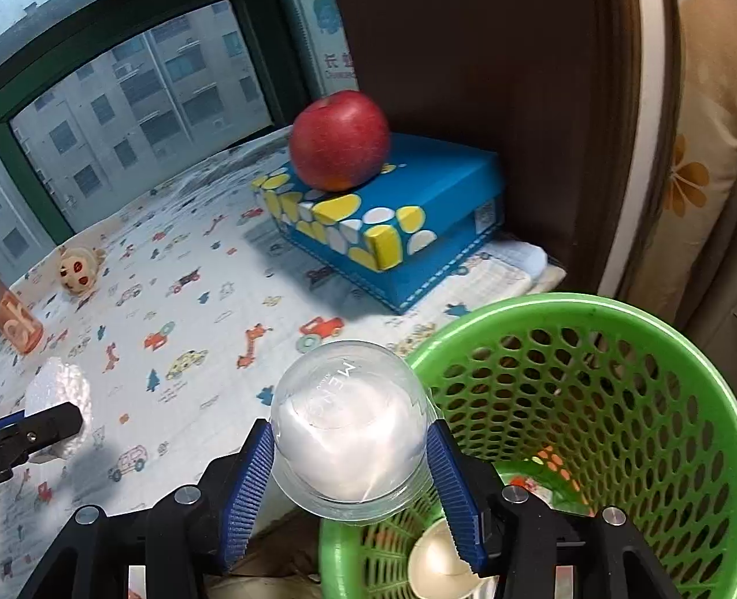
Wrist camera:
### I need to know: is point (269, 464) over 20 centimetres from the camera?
Nope

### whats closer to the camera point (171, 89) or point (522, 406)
Point (522, 406)

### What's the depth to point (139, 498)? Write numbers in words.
Twenty-two centimetres

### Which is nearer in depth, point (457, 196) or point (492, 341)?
Point (492, 341)

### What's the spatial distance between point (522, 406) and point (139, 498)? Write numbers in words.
Thirty-four centimetres

